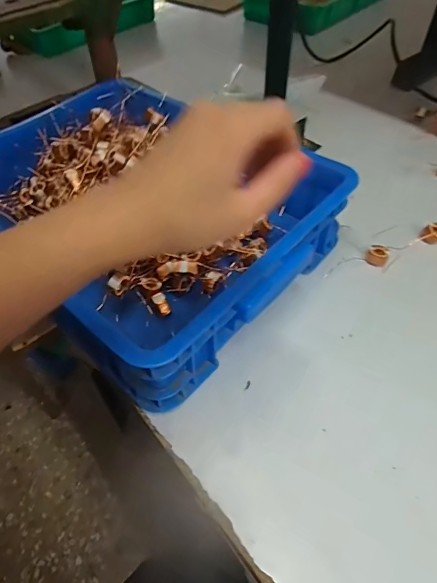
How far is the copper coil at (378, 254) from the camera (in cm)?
46.5
